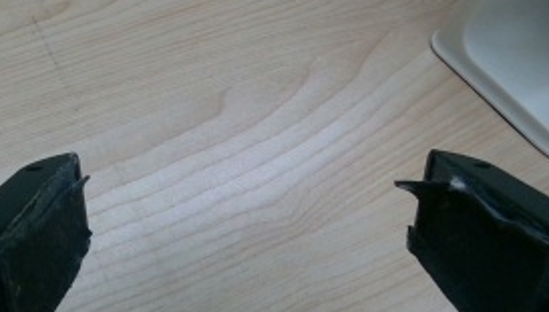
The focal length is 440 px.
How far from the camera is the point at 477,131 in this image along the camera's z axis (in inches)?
9.35

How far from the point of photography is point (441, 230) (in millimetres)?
99

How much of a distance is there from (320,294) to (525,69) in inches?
6.74

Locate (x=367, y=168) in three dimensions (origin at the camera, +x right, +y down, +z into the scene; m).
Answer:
(0.043, 0.006, 0.213)

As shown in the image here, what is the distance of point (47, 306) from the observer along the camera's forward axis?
79 millimetres

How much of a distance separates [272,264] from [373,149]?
0.08 metres

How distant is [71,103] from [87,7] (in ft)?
0.23

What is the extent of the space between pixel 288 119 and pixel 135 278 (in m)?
0.11

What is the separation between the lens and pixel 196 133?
207 millimetres

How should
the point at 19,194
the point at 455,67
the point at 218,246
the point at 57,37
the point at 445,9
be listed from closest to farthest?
the point at 19,194
the point at 218,246
the point at 57,37
the point at 455,67
the point at 445,9

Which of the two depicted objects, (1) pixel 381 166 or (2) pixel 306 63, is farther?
(2) pixel 306 63

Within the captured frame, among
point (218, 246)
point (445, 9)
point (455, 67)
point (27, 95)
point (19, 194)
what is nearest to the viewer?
point (19, 194)

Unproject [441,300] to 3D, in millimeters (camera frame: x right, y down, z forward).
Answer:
(67, 59, 181)

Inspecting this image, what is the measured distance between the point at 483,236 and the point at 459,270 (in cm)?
1.1

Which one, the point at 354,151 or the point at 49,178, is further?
the point at 354,151

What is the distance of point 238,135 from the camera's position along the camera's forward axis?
211 mm

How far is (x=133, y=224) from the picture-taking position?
0.577 ft

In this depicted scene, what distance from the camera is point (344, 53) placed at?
0.26 meters

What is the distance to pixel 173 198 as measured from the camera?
0.610 ft

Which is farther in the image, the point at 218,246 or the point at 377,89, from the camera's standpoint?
the point at 377,89

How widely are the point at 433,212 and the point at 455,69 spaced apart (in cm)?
18.1

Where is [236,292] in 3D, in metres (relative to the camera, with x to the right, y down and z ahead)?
(-0.015, 0.054, 0.167)

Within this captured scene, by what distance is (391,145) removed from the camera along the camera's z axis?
0.731ft
